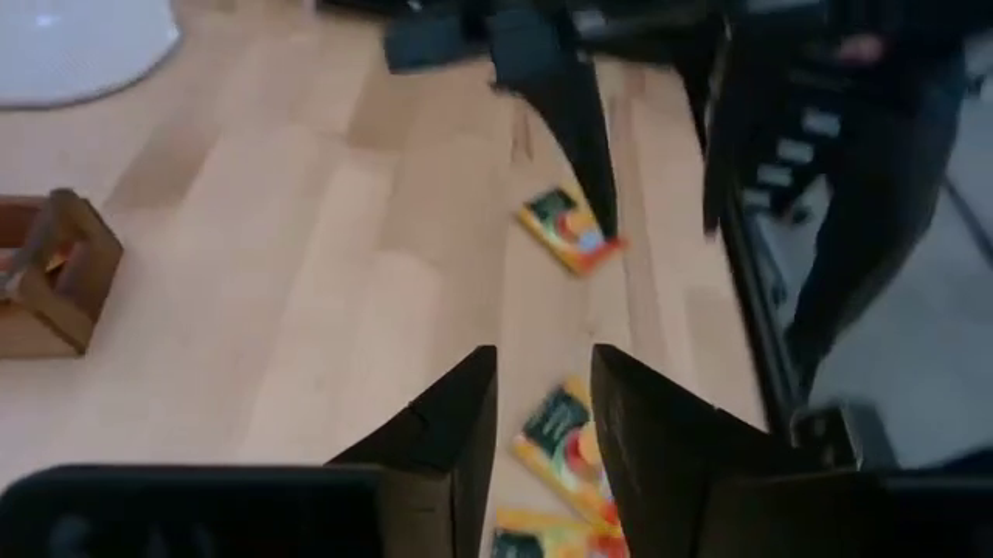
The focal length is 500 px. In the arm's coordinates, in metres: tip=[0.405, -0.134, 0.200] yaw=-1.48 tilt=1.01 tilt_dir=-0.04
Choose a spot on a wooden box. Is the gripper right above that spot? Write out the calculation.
Wooden box: at (59, 247)
Spot straight below the gripper: (446, 542)
Offset right in the picture ≈ -0.225 m
Offset up in the picture ≈ 0.128 m
Picture right, in the arm's axes = (cos(yaw), sin(yaw)) = (cos(-1.48), sin(-1.48)) = (0.091, -0.996)
Picture up, in the arm's axes = (-sin(yaw), cos(yaw)) = (0.996, 0.091)
Move = offset right × picture right + offset up × picture up = -0.225 × (0.091, -0.996) + 0.128 × (0.996, 0.091) = (0.107, 0.236) m
New position = tip + move = (0.405, -0.134) + (0.107, 0.236) = (0.512, 0.102) m
Distance to move = √(0.107² + 0.236²) = 0.259 m
Lined up (within 0.02 m)? 0.259 ≥ 0.02, so no
